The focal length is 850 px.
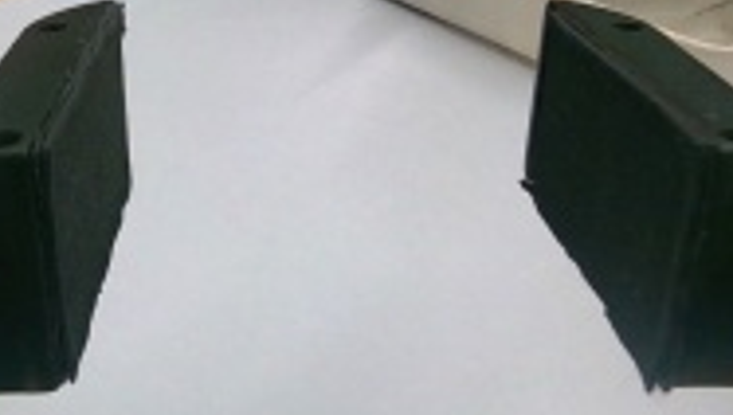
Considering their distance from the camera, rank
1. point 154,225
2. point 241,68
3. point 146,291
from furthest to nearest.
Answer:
point 241,68
point 154,225
point 146,291

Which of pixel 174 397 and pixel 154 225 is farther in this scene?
pixel 154 225

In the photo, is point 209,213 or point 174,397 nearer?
point 174,397

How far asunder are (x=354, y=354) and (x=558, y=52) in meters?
0.220

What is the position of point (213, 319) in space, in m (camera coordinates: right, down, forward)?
(-0.056, 0.040, 0.312)

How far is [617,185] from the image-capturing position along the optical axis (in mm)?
94

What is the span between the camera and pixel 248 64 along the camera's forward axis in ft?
1.443

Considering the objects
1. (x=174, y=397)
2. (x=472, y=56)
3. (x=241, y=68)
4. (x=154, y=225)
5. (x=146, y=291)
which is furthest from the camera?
(x=472, y=56)

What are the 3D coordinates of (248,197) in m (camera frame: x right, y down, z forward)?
(-0.051, -0.005, 0.364)

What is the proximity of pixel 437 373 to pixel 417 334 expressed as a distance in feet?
0.057

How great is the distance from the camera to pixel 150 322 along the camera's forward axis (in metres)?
0.307

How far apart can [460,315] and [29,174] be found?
10.68 inches

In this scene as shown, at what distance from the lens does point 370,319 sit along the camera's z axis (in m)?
0.324

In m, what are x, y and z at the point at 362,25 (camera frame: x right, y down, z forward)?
(-0.003, -0.105, 0.483)

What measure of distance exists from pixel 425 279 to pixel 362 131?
0.094 metres

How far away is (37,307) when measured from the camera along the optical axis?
0.080 metres

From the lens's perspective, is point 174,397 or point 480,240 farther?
point 480,240

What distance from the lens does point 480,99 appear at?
44.1 cm

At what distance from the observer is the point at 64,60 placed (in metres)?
0.089

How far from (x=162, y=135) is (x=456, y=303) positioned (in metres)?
0.154

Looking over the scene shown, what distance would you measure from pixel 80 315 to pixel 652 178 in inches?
2.34

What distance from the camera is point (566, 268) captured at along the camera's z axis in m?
0.359

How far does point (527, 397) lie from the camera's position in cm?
31.0
